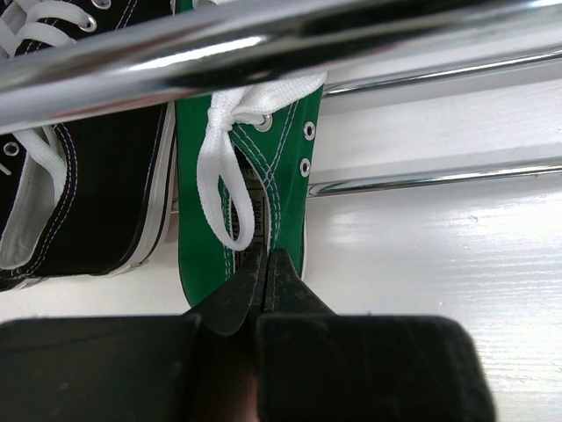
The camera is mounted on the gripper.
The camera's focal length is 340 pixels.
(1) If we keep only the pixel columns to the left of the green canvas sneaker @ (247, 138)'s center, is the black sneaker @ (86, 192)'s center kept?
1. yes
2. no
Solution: 1. yes
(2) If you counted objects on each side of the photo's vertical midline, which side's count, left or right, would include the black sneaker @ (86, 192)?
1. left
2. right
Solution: 1. left
